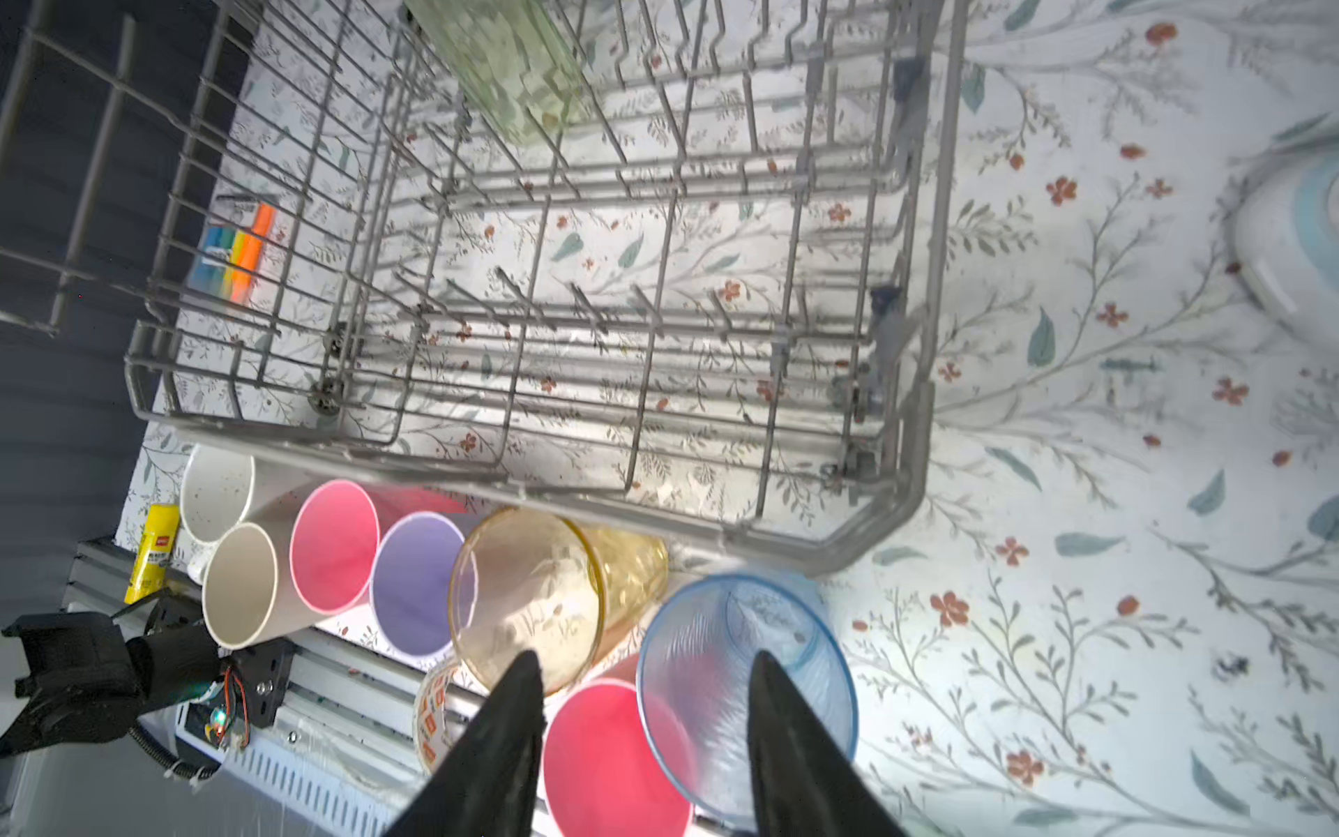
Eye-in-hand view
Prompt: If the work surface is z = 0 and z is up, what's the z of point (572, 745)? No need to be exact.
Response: About 0.07 meters.

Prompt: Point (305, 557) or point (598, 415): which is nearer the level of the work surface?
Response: Point (598, 415).

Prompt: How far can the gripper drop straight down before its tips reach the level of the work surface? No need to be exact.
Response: About 0.24 meters.

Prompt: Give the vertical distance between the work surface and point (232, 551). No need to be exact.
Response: About 0.09 meters.

